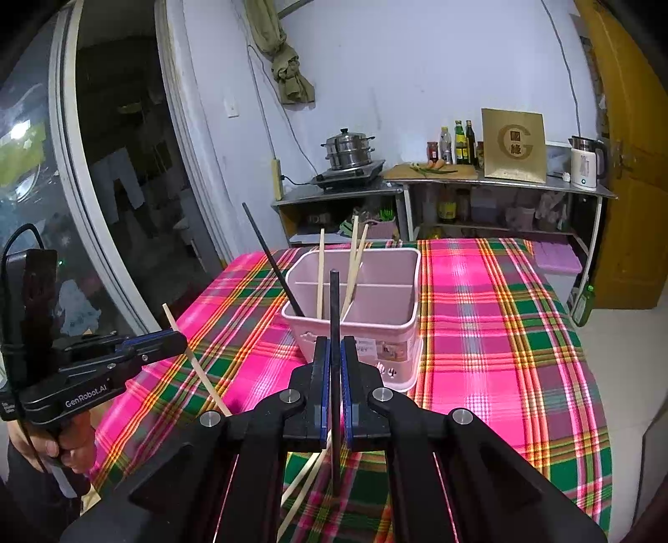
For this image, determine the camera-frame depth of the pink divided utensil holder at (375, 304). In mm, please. approximately 280 mm
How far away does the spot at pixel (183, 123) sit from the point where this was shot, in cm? approximately 93.7 cm
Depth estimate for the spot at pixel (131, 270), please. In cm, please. approximately 224.0 cm
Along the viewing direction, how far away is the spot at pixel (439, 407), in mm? approximately 245 mm
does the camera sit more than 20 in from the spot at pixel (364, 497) no
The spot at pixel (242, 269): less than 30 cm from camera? no
